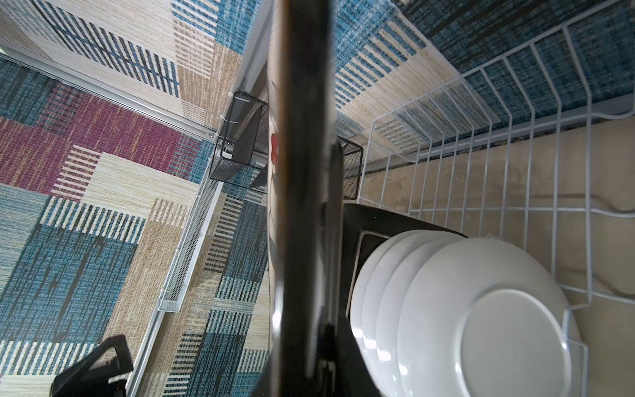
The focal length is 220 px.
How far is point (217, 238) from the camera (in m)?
0.759
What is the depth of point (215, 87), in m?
0.501
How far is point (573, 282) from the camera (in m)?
0.248
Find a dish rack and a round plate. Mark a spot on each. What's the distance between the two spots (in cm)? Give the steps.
Dish rack: at (510, 102), depth: about 33.0 cm
Round plate: at (481, 342), depth: about 18.8 cm
Gap in the image plane: about 28.7 cm
Depth gap = 33.0 - 18.8 = 14.2 cm
Straight-line distance = sqrt(gap in the image plane^2 + depth gap^2) = sqrt(28.7^2 + 14.2^2) = 32.0 cm
